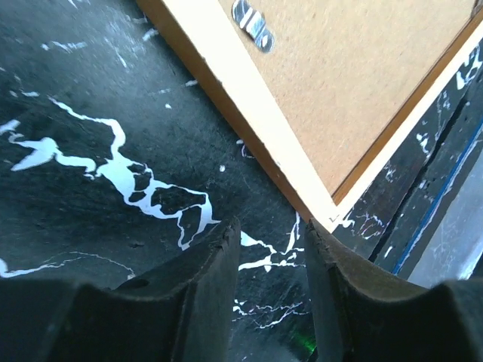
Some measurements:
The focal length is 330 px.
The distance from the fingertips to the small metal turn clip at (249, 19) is 8.4 cm.
